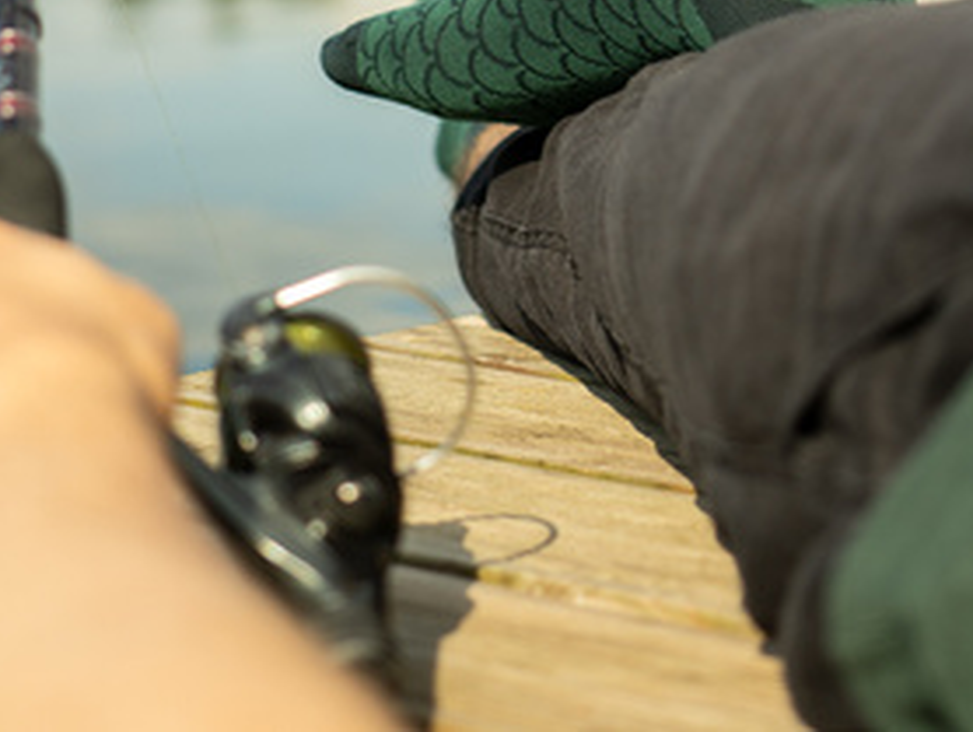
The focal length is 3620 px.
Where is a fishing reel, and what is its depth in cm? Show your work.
Location: (306, 471)
Opposite edges: (260, 295), (358, 667)
Size in pixels = √((358 - 260)² + (667 - 295)²) = 385 px
Physical size ≈ 12.1 cm
Distance = focal length × physical size / size in pixels = 3620 × 12.1 / 385 = 113.8 cm
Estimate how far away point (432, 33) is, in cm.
180.5
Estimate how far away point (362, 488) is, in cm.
113.8
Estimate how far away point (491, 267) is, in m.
1.75
